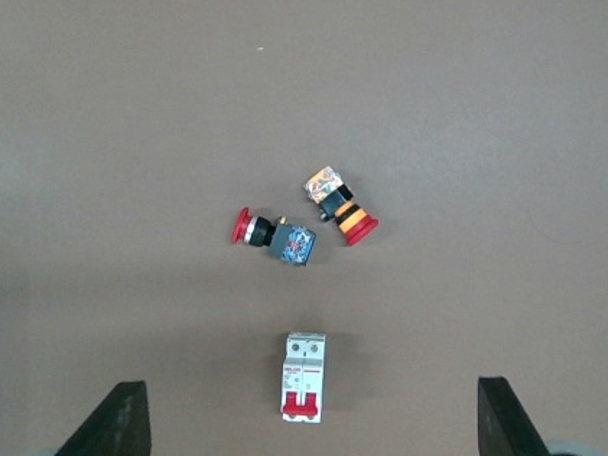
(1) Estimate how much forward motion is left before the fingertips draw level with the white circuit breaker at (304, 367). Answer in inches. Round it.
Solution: about 13 in
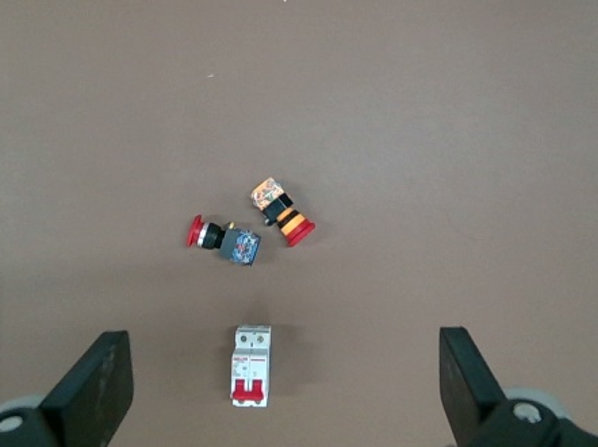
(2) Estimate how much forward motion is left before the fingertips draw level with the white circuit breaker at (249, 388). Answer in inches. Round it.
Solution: about 13 in
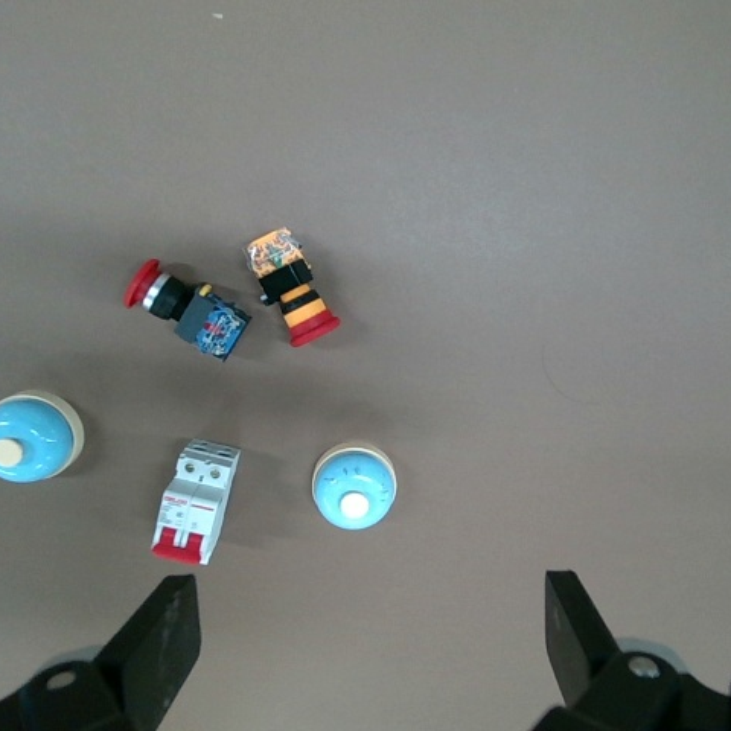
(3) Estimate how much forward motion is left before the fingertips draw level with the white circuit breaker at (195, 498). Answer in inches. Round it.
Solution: about 9 in
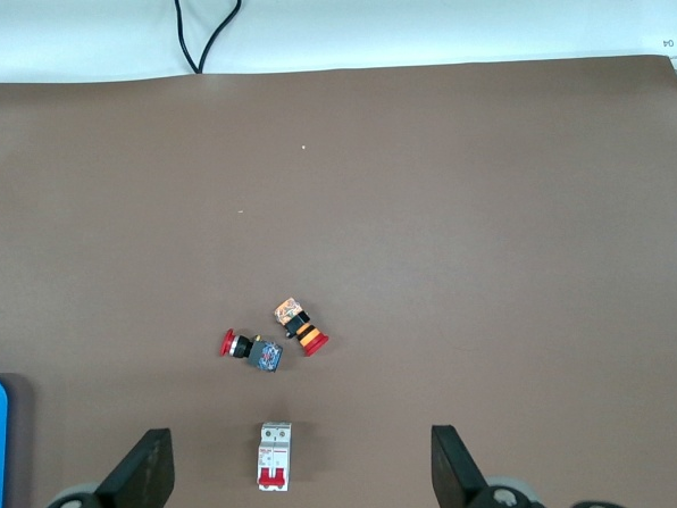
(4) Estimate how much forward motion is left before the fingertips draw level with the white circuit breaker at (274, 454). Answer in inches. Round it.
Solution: about 14 in
